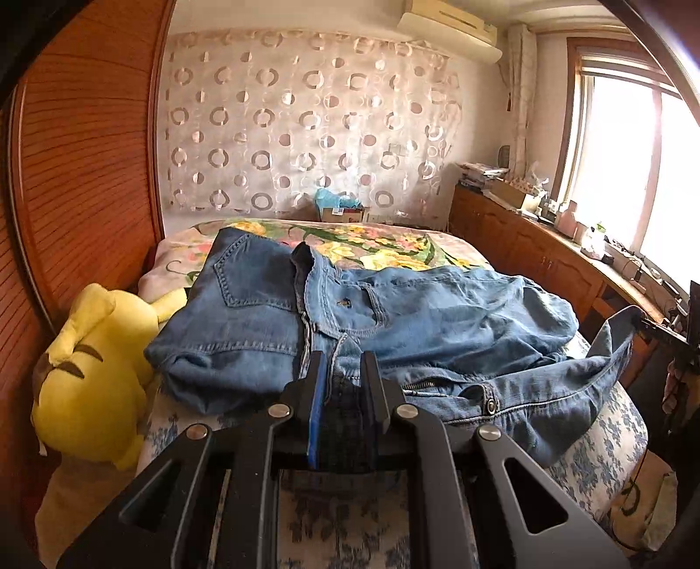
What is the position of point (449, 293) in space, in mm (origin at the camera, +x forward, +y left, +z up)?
(377, -159, -1)

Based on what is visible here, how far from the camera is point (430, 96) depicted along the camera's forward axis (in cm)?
146.5

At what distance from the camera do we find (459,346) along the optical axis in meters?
0.281

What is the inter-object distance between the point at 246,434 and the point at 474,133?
2.314 m

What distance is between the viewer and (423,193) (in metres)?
1.885

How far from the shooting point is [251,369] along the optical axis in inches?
7.81

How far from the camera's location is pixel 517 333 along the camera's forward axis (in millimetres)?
294

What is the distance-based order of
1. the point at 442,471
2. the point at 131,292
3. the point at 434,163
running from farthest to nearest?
1. the point at 434,163
2. the point at 131,292
3. the point at 442,471

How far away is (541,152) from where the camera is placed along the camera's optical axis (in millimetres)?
1329

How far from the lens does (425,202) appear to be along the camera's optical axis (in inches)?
76.10

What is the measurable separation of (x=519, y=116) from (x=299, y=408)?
88.01 inches

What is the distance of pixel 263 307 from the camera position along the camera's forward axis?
10.37 inches

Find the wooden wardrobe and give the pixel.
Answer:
[83,174]

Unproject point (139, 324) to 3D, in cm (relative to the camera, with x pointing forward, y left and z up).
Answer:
(38.7, 36.7, -5.7)

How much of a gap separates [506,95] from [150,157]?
2.455 meters

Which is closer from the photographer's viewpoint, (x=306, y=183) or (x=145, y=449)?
(x=145, y=449)

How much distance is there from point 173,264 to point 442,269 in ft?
2.426

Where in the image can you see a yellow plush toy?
(92, 372)

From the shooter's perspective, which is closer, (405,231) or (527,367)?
(527,367)
